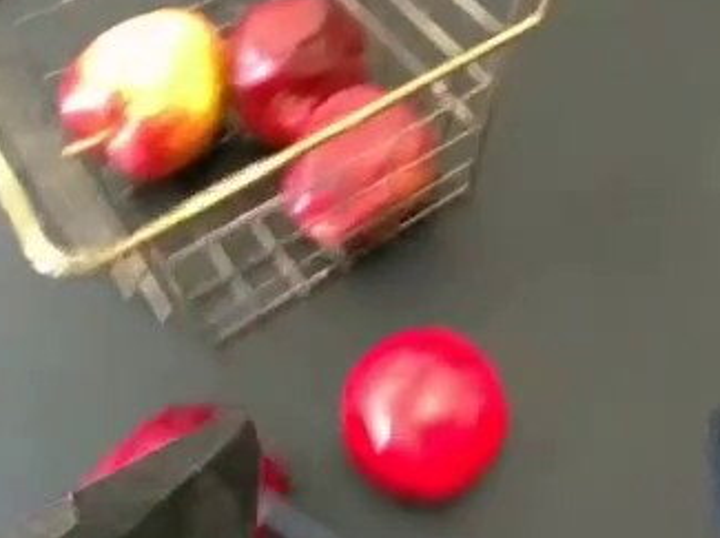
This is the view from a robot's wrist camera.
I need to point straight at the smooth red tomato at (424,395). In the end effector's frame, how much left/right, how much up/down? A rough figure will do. Go 1 centimeter to the left and 7 centimeters down.
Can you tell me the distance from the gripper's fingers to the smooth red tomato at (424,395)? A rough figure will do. Distance is 17 centimeters.
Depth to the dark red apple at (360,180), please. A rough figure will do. That's 33 centimeters.
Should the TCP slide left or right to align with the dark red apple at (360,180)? Easy: left.
